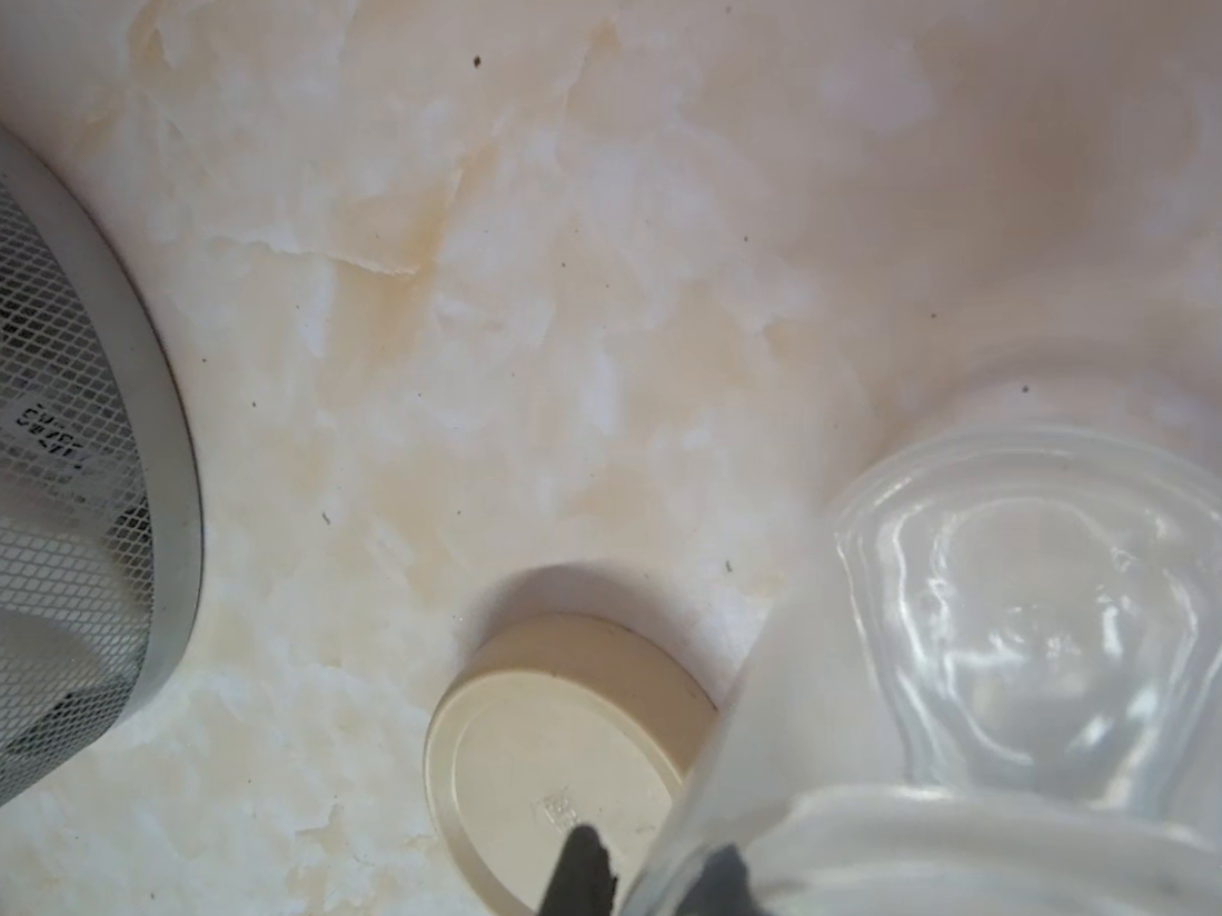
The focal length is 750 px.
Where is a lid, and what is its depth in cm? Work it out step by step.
Pixel: (574, 720)
Edge pixels: (436, 711), (659, 824)
Apparent span = √((659 − 436)² + (824 − 711)²) = 250 px
True span ≈ 6.2 cm
Depth = focal length × true span ÷ apparent span = 750 × 6.2 ÷ 250 = 18.6 cm
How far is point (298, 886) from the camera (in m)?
0.27
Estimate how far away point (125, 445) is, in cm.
21.2
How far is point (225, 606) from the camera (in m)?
0.24
